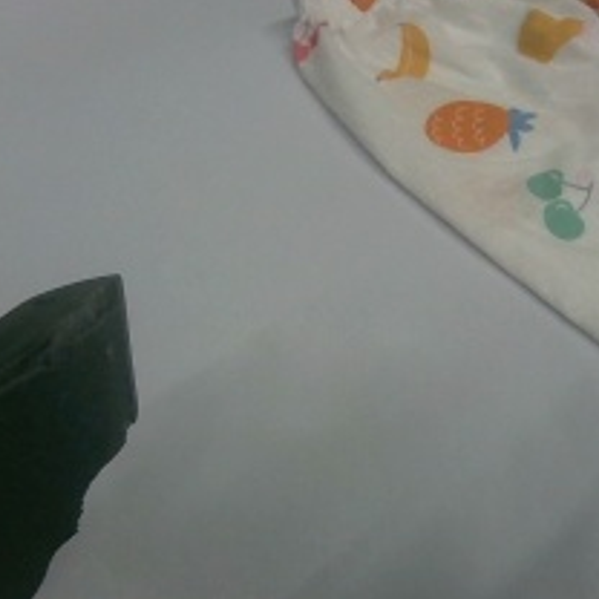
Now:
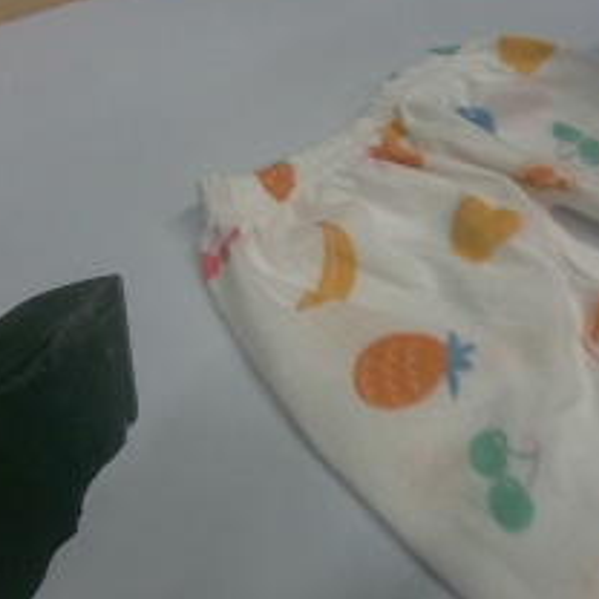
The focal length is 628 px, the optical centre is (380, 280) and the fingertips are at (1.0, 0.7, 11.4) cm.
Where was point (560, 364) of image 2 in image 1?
out of view
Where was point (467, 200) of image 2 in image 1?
[534, 13]
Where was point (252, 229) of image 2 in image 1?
[337, 29]
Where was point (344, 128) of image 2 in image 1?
out of view
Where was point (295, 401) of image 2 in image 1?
[371, 138]
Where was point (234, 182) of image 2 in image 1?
out of view
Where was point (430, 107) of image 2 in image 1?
out of view
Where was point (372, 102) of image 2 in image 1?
out of view
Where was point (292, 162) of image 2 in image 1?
out of view
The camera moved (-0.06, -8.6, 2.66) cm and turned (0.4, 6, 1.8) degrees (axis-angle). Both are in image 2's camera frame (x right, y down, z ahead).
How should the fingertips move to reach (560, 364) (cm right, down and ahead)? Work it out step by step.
In image 1: out of view, so can't triangulate
Depth ~ 21.9 cm
Right of the camera = (x - centre x) * depth / focal length = (560 - 380) * 21.9 / 628 = 6.3 cm
Down from the camera = (y - centre y) * depth / focal length = (364 - 280) * 21.9 / 628 = 2.9 cm
From the fingertips = (right, down, depth) - fingertips = (6.3, 2.9, 21.9) - (1.0, 0.7, 11.4) = (5.3, 2.2, 10.5) cm
If I closed now, would that point be between the fingertips? no
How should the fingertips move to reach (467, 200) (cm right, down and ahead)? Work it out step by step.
In image 1: (534, 13)
Lens distortion: small
With the camera's turn undone = (534, 13) rotated by (-0.4, -6, -1.8) degrees = (457, 20)
Shift in y = 20 - 200 = -180 px
Pixels from centre = 20 - 280 = -260 px
Depth = (focal length * move down - pixels from centre * move ahead) / shift = (628 * (-8.6) - (-260) * 2.66) / (-180) = (-5400.8 - (-691.6)) / (-180) = -4709.2 / (-180) = 26.2 cm
Right of the camera = (x - centre x) * depth / focal length = (467 - 380) * 26.2 / 628 = 3.6 cm
Down from the camera = (y - centre y) * depth / focal length = (200 - 280) * 26.2 / 628 = -3.3 cm
From the fingertips = (right, down, depth) - fingertips = (3.6, -3.3, 26.2) - (1.0, 0.7, 11.4) = (2.6, -4.0, 14.8) cm
If I closed now, would that point be between the fingertips? no
